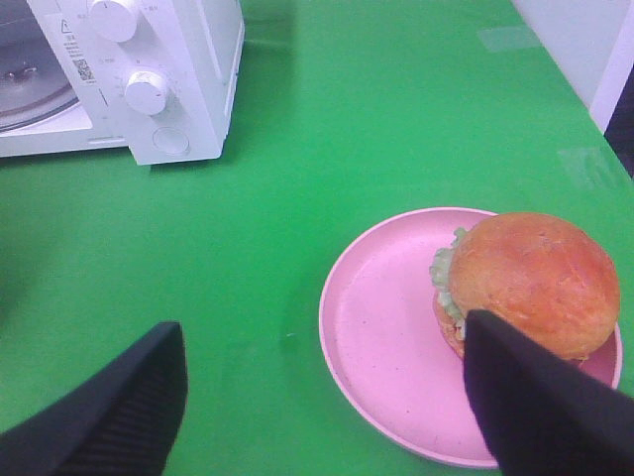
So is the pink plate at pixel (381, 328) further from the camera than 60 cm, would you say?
no

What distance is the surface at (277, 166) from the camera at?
about 52.1 cm

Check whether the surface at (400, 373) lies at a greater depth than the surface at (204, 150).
no

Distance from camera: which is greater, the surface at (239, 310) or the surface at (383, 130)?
the surface at (383, 130)

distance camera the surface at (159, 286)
about 43.8 cm

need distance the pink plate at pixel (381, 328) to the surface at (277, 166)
about 21.6 cm

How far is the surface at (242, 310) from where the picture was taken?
about 41.3 cm

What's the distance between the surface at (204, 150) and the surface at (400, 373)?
about 29.4 cm

